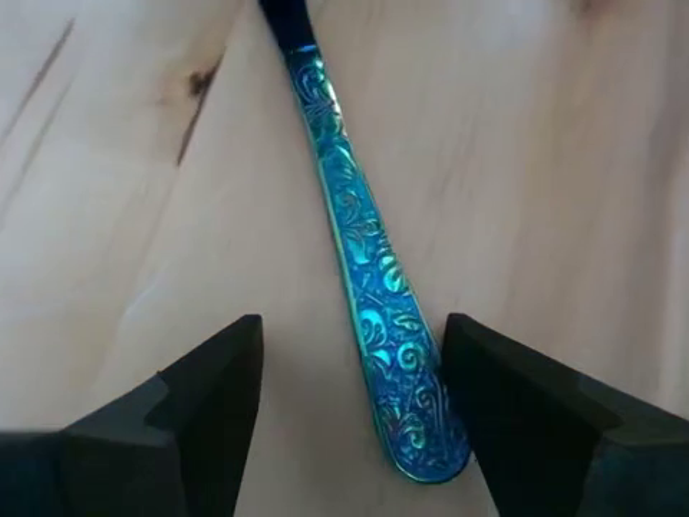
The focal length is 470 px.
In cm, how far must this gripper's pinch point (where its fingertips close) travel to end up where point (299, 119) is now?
5.5

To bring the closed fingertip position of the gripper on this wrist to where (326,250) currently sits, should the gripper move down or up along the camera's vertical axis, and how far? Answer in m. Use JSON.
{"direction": "up", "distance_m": 0.020}

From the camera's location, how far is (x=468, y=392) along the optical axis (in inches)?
3.75

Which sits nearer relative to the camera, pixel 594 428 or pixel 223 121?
pixel 594 428

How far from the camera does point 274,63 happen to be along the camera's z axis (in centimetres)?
12.3

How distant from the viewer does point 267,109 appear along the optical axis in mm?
119

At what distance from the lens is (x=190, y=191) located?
11.4 cm

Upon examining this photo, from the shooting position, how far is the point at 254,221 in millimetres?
109

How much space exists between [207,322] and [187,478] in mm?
50

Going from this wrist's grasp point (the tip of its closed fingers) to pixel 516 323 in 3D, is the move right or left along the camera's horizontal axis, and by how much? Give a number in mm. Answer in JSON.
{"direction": "right", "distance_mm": 32}

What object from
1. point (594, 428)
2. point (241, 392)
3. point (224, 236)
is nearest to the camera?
point (594, 428)

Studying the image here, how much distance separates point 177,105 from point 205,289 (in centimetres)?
5.1

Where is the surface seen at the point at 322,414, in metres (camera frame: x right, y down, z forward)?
(-0.005, 0.032, 0.096)

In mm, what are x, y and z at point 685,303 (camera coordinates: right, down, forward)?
(72, 10, 104)

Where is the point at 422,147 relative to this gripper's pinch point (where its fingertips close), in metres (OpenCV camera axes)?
(0.015, -0.044, 0.003)

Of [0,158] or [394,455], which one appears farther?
[0,158]

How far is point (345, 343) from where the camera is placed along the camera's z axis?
10.1 centimetres

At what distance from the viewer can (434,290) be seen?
0.103 metres

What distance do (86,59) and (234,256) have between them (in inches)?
2.88

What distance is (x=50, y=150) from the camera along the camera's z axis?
11.7 cm

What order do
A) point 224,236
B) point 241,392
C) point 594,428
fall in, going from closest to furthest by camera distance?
point 594,428 < point 241,392 < point 224,236

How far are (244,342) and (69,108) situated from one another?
85mm

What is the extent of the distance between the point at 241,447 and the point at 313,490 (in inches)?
0.72

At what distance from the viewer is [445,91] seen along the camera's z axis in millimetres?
119

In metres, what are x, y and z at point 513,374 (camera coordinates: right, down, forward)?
(0.028, 0.019, 0.080)

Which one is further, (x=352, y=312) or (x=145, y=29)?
(x=145, y=29)
